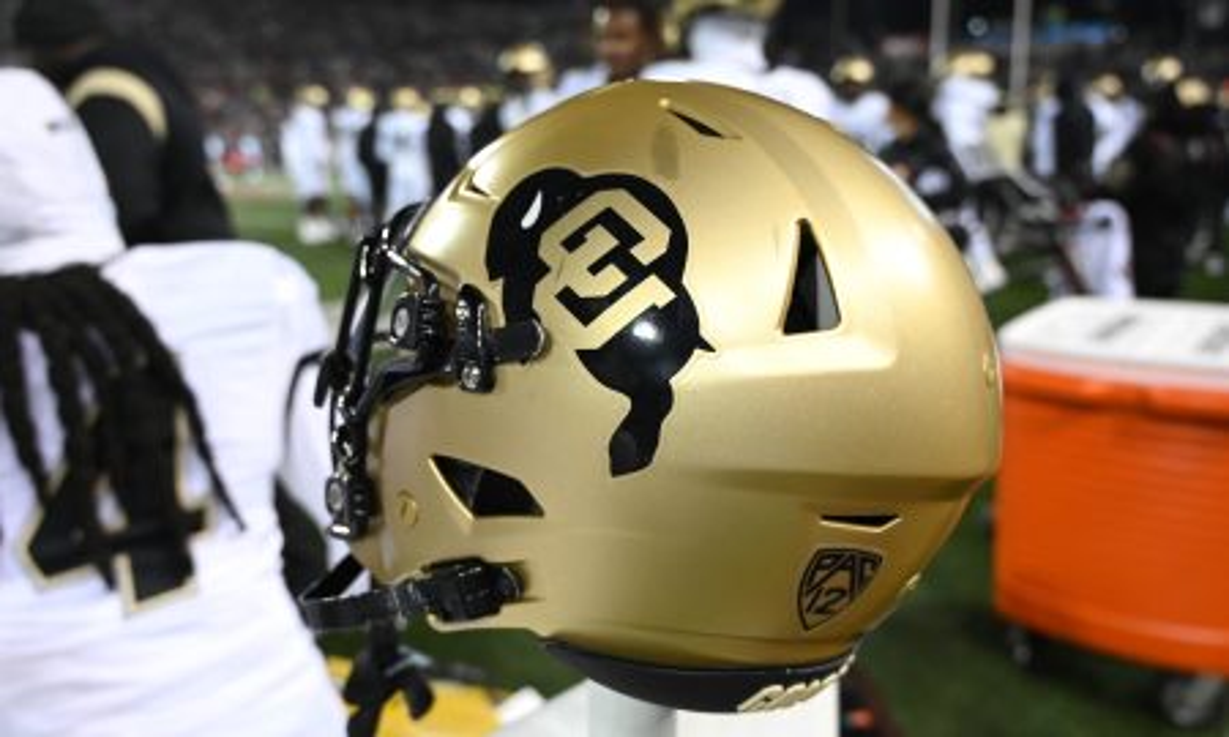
Q: Between the gold football helmet at (x=665, y=394) and the spot at (x=547, y=189), how far is it? (in centimeters)
A: 10.7
Q: Find the distance between the spot at (x=222, y=612) and the helmet chin strap at (x=411, y=596). (in centimeters)
A: 26.7
Q: If you measured from the camera, would the gold football helmet at (x=665, y=394) or the spot at (x=222, y=612) be closer?
A: gold football helmet at (x=665, y=394)
Q: I'd like the distance from the camera to the helmet chin strap at (x=411, y=596). (in centimeters)
A: 90.8
Q: How far away does the spot at (x=547, y=189) sit from the point where this was shot? (in centimeters)
A: 84.3
Q: How far apart, point to point, are the spot at (x=520, y=257) and the spot at (x=858, y=312)? (in centimeters)
A: 14.8
Q: From the camera, how far is the spot at (x=858, y=312)? (in centimeters)
A: 81.4
